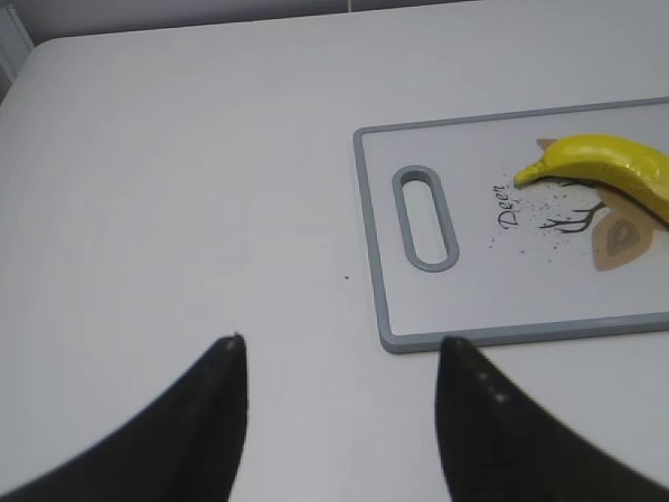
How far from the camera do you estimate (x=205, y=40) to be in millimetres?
631

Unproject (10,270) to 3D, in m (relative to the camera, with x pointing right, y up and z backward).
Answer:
(-0.258, -0.015, -0.440)

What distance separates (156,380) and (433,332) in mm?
188

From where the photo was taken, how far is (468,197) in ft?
1.454

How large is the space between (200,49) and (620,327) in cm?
50.9

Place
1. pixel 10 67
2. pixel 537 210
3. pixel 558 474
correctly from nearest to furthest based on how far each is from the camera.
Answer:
pixel 558 474
pixel 537 210
pixel 10 67

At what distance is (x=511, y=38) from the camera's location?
58.3cm

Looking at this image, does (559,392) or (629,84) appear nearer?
(559,392)

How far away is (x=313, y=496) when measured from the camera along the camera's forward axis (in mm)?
319

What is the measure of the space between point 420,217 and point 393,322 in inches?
3.93

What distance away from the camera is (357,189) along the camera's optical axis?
46.5 cm

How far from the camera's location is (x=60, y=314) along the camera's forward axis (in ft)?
1.344

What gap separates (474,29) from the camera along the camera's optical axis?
59.9 cm

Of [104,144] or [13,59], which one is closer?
[104,144]

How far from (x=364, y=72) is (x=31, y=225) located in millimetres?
347

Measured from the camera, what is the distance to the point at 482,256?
0.406 m

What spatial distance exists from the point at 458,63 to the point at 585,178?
0.197 m

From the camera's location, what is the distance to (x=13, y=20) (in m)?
0.630

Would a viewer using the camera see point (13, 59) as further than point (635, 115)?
Yes

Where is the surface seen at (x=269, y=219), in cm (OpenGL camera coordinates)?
(-5.4, 2.6, -45.2)

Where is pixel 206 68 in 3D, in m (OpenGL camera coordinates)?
(-0.140, 0.200, -0.596)

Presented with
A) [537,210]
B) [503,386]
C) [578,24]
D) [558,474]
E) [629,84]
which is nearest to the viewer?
[558,474]

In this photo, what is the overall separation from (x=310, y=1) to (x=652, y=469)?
585 mm
